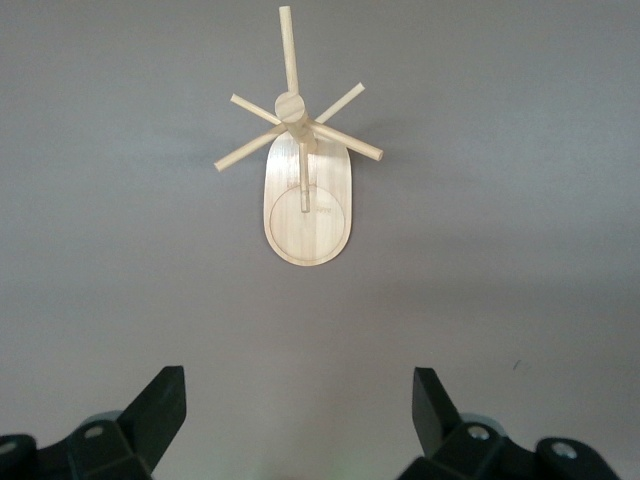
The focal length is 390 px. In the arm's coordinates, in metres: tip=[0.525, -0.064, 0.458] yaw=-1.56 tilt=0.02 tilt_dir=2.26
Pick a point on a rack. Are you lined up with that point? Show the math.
Rack: pixel (303, 165)
Where the gripper would land: (322, 254)
Offset right in the image ~ -0.017 m
Offset up in the image ~ 0.123 m
Image right, in the arm's axes = (cos(yaw), sin(yaw)) = (cos(-1.56), sin(-1.56)) = (0.011, -1.000)
Image up, in the arm's axes = (-sin(yaw), cos(yaw)) = (1.000, 0.011)
Move = offset right * image right + offset up * image up = -0.017 * (0.011, -1.000) + 0.123 * (1.000, 0.011) = (0.123, 0.018) m
Target = tip + move = (0.525, -0.064) + (0.123, 0.018) = (0.648, -0.046) m
Distance to move = sqrt(0.123**2 + 0.018**2) = 0.124 m
Lined up (within 0.02 m)? 0.124 >= 0.02, so no
